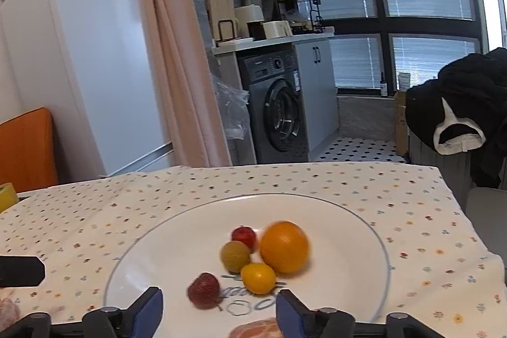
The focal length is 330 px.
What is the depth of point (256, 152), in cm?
170.7
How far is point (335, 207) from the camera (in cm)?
26.9
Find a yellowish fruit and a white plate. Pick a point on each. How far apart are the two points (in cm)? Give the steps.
Yellowish fruit: at (258, 278), depth: about 23.7 cm
White plate: at (346, 276), depth: about 22.7 cm
Gap across the image: about 6.5 cm
Depth gap = 23.7 - 22.7 = 1.0 cm
Total distance = sqrt(gap across the image^2 + depth gap^2) = sqrt(6.5^2 + 1.0^2) = 6.6 cm
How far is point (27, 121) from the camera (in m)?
1.09
